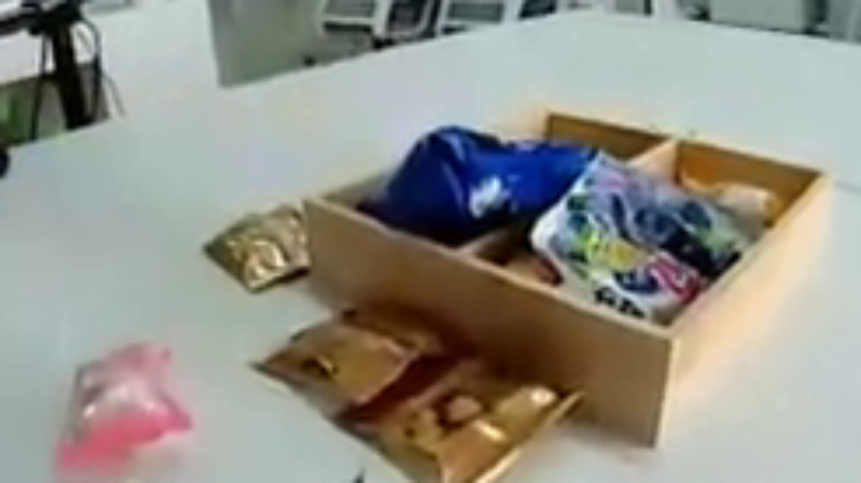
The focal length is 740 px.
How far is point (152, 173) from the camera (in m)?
0.579
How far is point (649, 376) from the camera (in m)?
0.230
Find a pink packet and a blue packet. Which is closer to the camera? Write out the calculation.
Pink packet: at (124, 411), depth ≈ 25.2 cm
Blue packet: at (467, 183), depth ≈ 29.3 cm
Comparison: 25.2 < 29.3
Closer: pink packet
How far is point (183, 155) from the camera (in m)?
0.612
